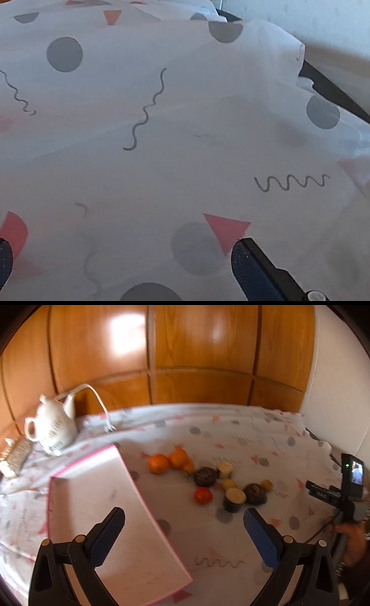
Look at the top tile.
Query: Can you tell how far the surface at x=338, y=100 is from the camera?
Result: 30.8 cm
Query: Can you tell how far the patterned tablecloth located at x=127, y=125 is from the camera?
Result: 18.4 cm
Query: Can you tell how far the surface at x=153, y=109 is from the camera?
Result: 20.1 cm
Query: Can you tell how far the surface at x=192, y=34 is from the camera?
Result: 20.9 cm
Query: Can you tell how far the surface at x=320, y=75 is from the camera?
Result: 34.9 cm
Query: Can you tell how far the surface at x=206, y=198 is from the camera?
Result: 15.7 cm
